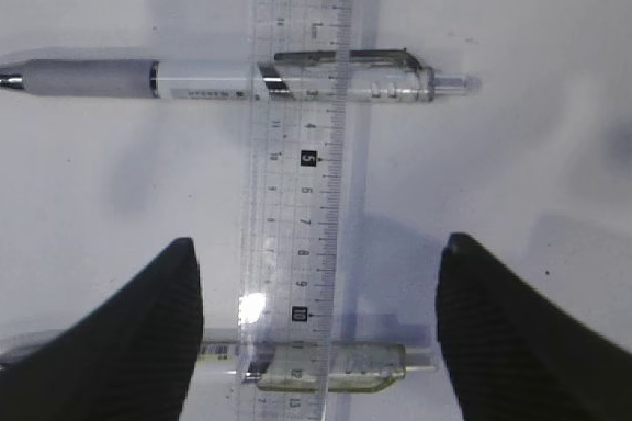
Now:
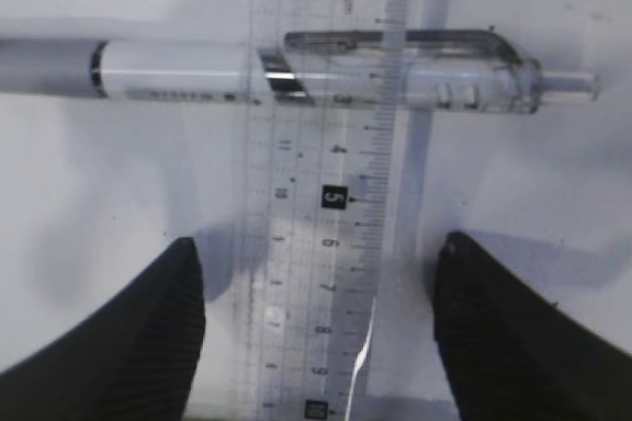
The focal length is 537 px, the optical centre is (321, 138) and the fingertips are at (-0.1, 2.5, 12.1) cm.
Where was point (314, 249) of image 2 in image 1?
[296, 195]
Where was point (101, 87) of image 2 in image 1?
[156, 90]
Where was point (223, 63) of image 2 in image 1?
[235, 72]
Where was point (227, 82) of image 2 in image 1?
[238, 84]
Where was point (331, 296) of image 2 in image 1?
[308, 228]
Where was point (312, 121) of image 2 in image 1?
[293, 108]
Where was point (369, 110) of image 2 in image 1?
[329, 99]
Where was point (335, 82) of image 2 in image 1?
[307, 83]
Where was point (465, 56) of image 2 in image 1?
[388, 66]
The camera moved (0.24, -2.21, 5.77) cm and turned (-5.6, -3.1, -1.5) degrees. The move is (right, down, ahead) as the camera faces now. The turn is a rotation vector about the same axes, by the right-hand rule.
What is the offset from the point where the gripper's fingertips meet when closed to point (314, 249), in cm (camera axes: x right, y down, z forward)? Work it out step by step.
Match in image 1: (296, 195)
Lens distortion: small
Without the rotation = (296, 195) rotated by (5.6, 3.1, 1.5) degrees = (324, 142)
Disparity in y = 142 - 249 = -107 px
Pixels from centre = 142 - 138 = 4 px
Depth = (focal length × move down - pixels from centre × move ahead) / disparity = (537 × (-2.21) - 4 × 5.77) / (-107) = (-1186.77 - 23.08) / (-107) = -1209.85 / (-107) = 11.3 cm
Right of the camera = (x - centre x) × depth / focal length = (314 - 321) × 11.3 / 537 = -0.1 cm
Down from the camera = (y - centre y) × depth / focal length = (249 - 138) × 11.3 / 537 = 2.3 cm
From the fingertips = (right, down, depth) - fingertips = (-0.1, 2.3, 11.3) - (-0.1, 2.5, 12.1) = (0.0, -0.2, -0.8) cm
Is that point where the fingertips would close? yes
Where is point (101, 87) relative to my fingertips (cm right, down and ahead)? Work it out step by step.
Match in image 1: (156, 90)
Lens distortion: small
Without the rotation = (156, 90) rotated by (5.6, 3.1, 1.5) degrees = (187, 34)
Disparity in x = 187 - 101 = 86 px
Pixels from centre = 187 - 321 = -134 px
Depth = (focal length × move right - pixels from centre × move ahead) / disparity = (537 × 0.24 - (-134) × 5.77) / 86 = (128.88 - (-773.18)) / 86 = 902.06 / 86 = 10.5 cm
Right of the camera = (x - centre x) × depth / focal length = (101 - 321) × 10.5 / 537 = -4.3 cm
Down from the camera = (y - centre y) × depth / focal length = (87 - 138) × 10.5 / 537 = -1.0 cm
From the fingertips = (right, down, depth) - fingertips = (-4.3, -1.0, 10.5) - (-0.1, 2.5, 12.1) = (-4.2, -3.5, -1.6) cm
Is that point where the fingertips would close? no
